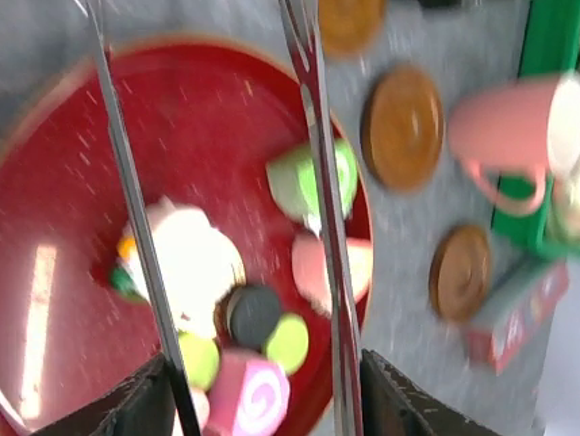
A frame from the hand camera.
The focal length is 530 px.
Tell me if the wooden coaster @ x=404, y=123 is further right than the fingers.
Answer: yes
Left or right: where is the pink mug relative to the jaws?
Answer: right
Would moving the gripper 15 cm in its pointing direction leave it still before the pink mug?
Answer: yes
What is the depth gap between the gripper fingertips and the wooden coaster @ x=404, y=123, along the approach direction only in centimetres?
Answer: about 33.0 cm
